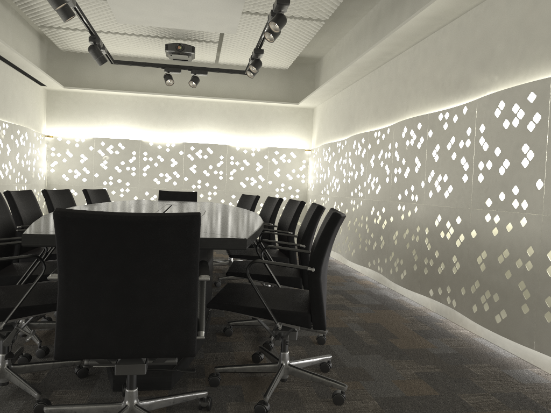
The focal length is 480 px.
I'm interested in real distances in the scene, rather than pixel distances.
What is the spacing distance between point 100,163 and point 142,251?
548cm

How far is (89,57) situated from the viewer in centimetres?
650

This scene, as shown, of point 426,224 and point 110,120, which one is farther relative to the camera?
point 110,120

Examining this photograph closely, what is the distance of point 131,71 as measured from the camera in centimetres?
660

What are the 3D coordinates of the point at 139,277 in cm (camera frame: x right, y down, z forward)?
(-40, 21, 142)

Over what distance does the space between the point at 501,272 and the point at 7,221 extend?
264 cm

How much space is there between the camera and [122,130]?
21.7 feet

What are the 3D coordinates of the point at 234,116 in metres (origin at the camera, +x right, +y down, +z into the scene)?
(-0.58, -1.30, 6.87)

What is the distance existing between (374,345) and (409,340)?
9.8 inches

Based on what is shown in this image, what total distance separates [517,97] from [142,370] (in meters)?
2.19

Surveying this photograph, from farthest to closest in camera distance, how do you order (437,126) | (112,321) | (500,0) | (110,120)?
1. (110,120)
2. (437,126)
3. (500,0)
4. (112,321)

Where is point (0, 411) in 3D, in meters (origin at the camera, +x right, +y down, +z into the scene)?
(-0.98, 0.73, 1.70)

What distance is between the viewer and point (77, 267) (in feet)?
4.58

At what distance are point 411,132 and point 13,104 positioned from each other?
428cm

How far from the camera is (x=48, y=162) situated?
635cm

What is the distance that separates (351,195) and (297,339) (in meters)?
2.65

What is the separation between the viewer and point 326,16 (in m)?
4.56

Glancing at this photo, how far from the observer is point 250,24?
4.89 m

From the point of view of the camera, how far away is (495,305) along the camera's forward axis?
8.44 feet

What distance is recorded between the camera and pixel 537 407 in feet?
6.27

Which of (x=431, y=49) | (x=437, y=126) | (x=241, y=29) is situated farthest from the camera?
(x=241, y=29)

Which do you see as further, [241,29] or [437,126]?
[241,29]
